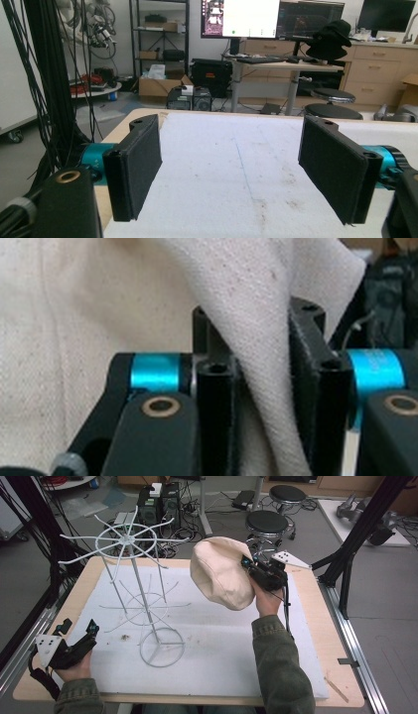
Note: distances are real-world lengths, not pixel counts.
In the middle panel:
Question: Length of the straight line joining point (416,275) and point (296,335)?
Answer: 178.9 centimetres

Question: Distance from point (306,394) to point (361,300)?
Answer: 166.6 centimetres

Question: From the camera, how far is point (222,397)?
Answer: 8.4 centimetres

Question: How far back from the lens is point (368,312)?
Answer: 166.4 centimetres

